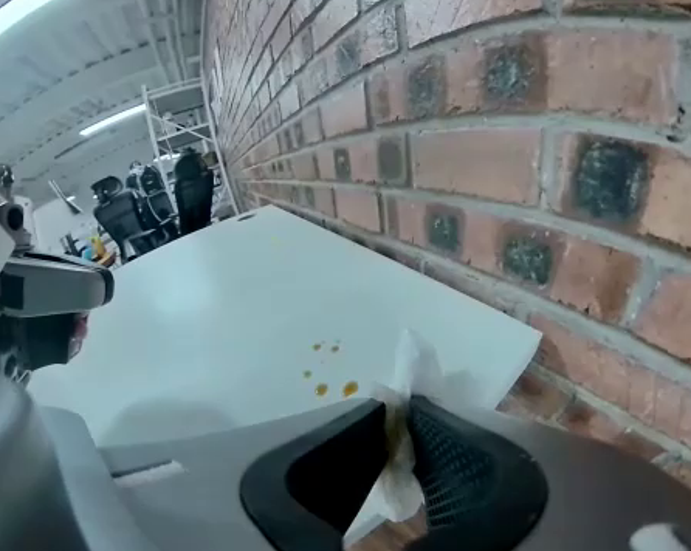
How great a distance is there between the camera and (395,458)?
9.3cm

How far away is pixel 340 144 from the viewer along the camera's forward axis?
0.941ft

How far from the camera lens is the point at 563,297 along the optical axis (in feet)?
0.365

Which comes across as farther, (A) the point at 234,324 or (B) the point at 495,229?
(A) the point at 234,324

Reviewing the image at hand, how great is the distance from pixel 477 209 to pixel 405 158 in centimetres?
8.7

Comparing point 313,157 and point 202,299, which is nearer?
point 202,299

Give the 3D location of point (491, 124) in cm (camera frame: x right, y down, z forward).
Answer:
(8.8, -9.9, 11.5)

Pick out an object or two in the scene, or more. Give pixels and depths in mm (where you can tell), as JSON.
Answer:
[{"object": "crumpled white tissue", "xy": [403, 359], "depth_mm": 114}, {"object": "brick wall", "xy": [612, 158]}]

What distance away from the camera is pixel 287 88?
1.186ft

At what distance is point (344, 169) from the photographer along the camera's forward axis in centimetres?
29.9

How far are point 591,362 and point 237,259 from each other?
45.2 cm

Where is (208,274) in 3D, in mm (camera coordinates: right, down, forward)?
(-214, -2, 356)

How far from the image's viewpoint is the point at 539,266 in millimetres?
121

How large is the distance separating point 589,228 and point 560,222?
0.018 m

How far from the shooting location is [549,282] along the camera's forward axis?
0.118 metres

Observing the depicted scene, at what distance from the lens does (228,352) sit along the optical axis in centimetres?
19.4

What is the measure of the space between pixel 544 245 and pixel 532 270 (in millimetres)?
21

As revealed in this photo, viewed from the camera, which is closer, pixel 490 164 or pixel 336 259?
pixel 490 164
